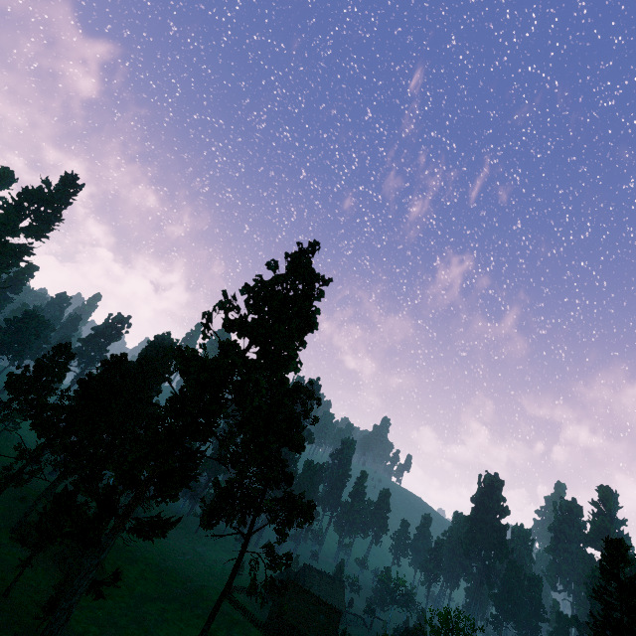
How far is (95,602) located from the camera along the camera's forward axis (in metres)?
41.8

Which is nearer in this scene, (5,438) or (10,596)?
(10,596)

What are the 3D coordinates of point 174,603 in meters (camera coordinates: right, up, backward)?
(-22.58, -44.92, -50.00)

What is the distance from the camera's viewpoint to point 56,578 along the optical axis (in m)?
42.5

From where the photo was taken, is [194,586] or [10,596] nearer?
[10,596]

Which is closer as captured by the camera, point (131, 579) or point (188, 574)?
point (131, 579)

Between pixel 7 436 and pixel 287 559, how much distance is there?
279ft

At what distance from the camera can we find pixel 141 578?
5309cm

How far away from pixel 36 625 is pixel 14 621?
2300 millimetres

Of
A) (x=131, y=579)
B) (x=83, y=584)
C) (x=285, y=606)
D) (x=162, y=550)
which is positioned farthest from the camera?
(x=162, y=550)

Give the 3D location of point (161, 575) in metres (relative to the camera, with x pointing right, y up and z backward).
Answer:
(-28.38, -46.76, -57.66)

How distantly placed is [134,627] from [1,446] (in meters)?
56.0

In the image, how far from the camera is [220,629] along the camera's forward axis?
48.3 meters

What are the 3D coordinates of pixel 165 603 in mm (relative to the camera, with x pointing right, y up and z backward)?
(-23490, -43995, -48969)

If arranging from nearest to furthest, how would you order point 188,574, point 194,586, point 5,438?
point 194,586, point 188,574, point 5,438

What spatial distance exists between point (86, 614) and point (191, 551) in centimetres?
4467

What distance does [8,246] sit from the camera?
3073 inches

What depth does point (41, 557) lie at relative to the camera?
44844mm

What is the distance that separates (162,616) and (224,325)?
46560mm

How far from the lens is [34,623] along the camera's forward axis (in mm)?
31781

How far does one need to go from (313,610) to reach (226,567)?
2648cm

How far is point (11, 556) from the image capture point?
41594mm

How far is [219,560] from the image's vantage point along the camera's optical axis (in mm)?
79688
